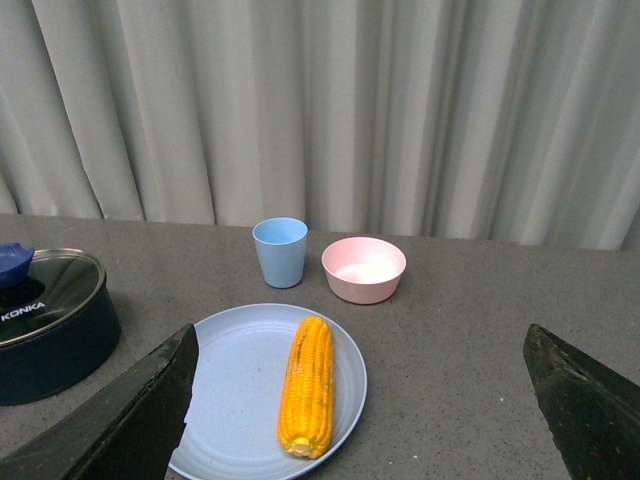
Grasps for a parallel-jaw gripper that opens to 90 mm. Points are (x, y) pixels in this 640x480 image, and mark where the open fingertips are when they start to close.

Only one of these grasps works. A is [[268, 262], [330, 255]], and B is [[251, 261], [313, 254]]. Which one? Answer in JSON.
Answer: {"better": "B", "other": "finger_hits_object"}

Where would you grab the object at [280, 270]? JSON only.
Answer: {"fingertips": [[250, 262], [314, 256]]}

